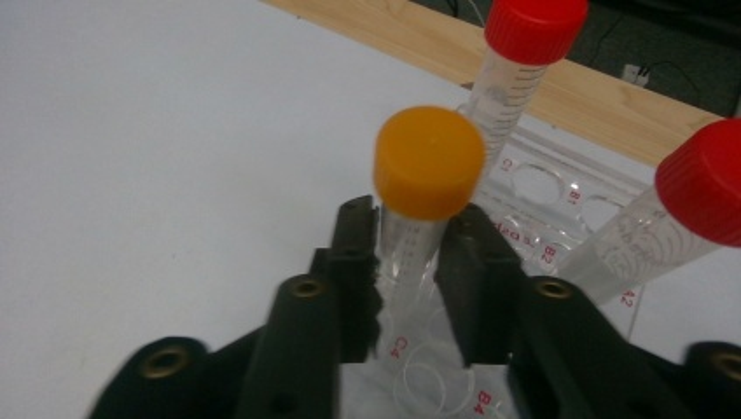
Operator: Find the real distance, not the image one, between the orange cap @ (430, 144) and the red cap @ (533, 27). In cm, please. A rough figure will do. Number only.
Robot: 5
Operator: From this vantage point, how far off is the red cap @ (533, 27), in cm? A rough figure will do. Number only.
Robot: 8
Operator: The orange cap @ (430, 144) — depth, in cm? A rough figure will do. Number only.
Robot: 6
